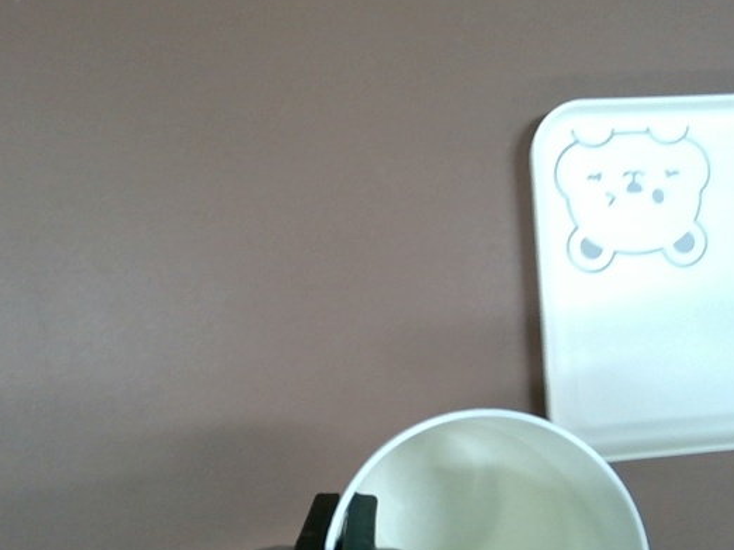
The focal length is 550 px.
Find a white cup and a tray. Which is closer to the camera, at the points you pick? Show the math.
White cup: at (494, 491), depth ≈ 19.9 cm
Tray: at (678, 203), depth ≈ 34.5 cm
Depths: 19.9 < 34.5
Answer: white cup
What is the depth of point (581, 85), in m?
0.341
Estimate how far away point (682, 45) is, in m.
0.345
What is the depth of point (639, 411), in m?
0.343
